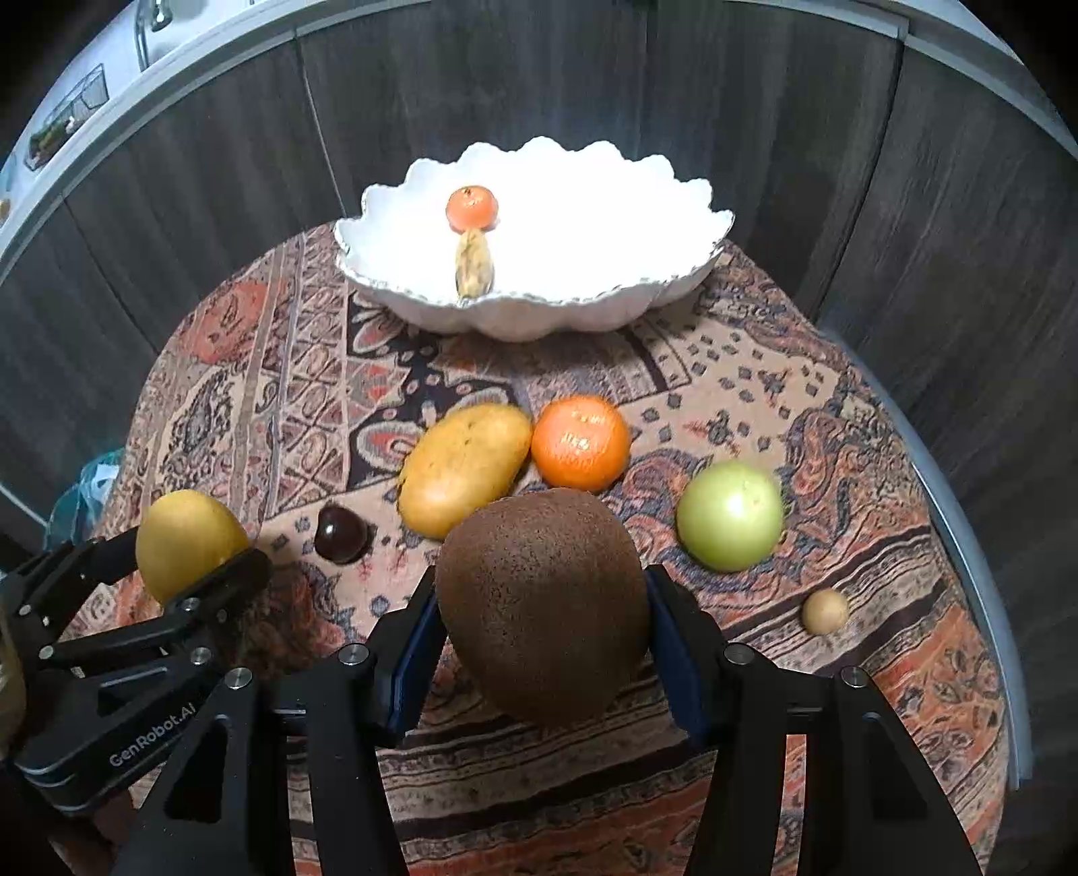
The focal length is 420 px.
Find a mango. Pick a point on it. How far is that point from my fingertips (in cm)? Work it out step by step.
Where the fingertips would meet: at (548, 578), depth ≈ 12.9 cm
Mango: at (463, 467), depth ≈ 17.3 cm
Forward = object depth − fingertip depth = 17.3 − 12.9 = 4.4 cm
Right of the fingertips ≈ -3.6 cm
Down from the fingertips ≈ -3.5 cm
Straight-line distance = √(forward² + right² + down²) = √(4.4² + (-3.6)² + (-3.5)²) = 6.7 cm
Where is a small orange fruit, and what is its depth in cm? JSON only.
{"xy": [471, 207], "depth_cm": 30.2}
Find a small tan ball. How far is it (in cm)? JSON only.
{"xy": [823, 612], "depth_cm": 14.5}
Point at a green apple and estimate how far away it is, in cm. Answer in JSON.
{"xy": [731, 516], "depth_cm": 15.1}
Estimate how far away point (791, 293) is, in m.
0.36
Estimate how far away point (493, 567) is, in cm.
8.9
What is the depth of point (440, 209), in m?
0.32
